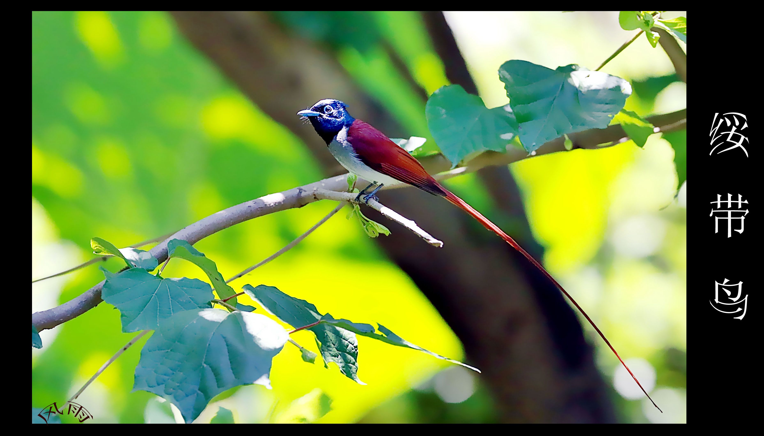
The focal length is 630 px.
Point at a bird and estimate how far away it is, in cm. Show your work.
Position in the image: (401, 169)
Endpoints: (312, 108), (661, 410)
Span in pixels = sqrt((661 - 312)^2 + (410 - 108)^2) = 462 px
Physical span ≈ 36.1 cm
Depth = focal length * physical span / span in pixels = 630 * 36.1 / 462 = 49.2 cm
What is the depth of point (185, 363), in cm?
32.2
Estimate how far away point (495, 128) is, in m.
0.471
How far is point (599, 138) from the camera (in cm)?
57.4
